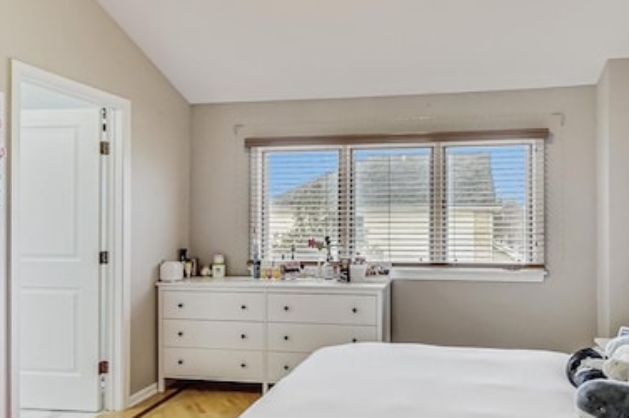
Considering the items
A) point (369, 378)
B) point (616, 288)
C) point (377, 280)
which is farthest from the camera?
point (377, 280)

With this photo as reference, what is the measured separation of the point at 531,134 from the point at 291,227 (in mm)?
1952

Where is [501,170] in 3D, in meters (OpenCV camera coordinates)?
(1.38, -0.28, 3.71)

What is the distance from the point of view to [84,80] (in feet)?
10.4

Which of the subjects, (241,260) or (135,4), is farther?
(241,260)

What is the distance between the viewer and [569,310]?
11.5 ft

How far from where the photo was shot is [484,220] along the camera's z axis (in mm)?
3744

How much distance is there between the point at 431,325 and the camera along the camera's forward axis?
378 centimetres

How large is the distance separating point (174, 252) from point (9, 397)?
160 cm

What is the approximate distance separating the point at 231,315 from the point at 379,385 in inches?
78.6

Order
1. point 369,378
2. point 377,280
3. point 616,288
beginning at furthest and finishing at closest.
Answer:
point 377,280
point 616,288
point 369,378

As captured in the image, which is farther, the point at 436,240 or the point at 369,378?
the point at 436,240

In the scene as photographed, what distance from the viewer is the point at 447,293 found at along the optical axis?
3755 mm

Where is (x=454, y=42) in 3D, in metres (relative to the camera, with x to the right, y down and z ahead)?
(0.91, -1.07, 3.27)

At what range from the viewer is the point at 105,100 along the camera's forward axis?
11.1 feet

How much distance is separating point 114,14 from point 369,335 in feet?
8.54

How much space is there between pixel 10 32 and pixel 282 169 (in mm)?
2007

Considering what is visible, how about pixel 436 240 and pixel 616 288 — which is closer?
pixel 616 288

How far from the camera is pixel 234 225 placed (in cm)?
425

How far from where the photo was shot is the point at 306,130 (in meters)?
4.12

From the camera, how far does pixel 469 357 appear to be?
222cm

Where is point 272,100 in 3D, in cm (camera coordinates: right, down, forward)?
(-31, -85, 417)

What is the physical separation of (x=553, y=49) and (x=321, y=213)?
203 centimetres
